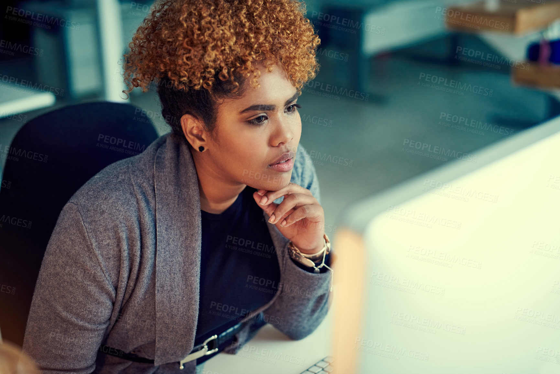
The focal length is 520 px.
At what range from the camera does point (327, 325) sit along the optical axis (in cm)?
123

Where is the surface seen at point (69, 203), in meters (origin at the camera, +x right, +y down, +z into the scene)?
(-0.40, 0.03, 0.98)

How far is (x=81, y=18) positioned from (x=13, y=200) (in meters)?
3.27

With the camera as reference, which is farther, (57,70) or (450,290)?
(57,70)

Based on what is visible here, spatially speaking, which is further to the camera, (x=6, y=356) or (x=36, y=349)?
(x=36, y=349)

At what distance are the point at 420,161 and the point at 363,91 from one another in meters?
1.40

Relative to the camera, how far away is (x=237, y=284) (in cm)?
119

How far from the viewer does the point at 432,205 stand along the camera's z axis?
0.43 m

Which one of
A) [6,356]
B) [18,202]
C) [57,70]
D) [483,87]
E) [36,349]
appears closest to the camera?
[6,356]

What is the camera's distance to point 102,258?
0.95 meters

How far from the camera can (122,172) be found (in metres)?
1.04

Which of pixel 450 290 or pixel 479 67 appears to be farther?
pixel 479 67

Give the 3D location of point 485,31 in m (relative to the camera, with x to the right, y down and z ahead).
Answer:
(1.54, -1.17, 3.90)

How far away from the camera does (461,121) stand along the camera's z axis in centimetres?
413

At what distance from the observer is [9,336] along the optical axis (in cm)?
121

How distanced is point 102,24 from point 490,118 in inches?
118

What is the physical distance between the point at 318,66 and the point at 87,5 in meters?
3.55

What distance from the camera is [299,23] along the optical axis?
1062mm

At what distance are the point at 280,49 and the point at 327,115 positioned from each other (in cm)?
331

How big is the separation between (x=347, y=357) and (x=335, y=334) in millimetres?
24

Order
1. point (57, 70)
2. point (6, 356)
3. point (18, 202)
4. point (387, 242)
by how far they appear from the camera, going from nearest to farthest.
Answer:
1. point (387, 242)
2. point (6, 356)
3. point (18, 202)
4. point (57, 70)

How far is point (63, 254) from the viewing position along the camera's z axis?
0.95 meters

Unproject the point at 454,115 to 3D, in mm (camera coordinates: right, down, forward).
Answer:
(1417, -582, 4230)
